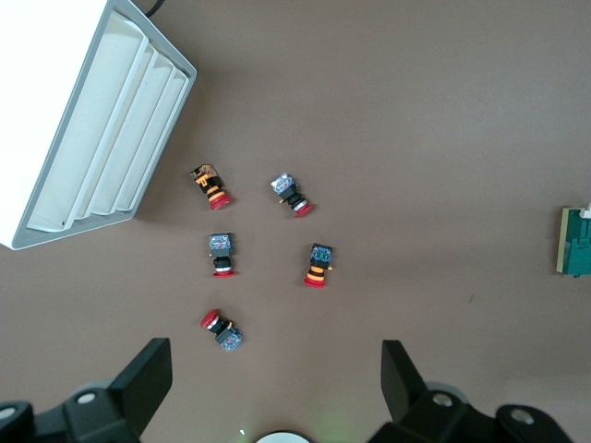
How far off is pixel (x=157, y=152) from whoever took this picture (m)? approx. 0.617 metres
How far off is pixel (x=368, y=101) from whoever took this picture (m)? approx. 0.625 metres
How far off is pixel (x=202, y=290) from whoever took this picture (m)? approx. 0.670 metres
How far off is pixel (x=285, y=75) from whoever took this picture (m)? approx. 0.616 metres
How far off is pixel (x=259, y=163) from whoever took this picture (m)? approx. 0.638 metres
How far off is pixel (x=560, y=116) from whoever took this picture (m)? approx. 0.635 metres
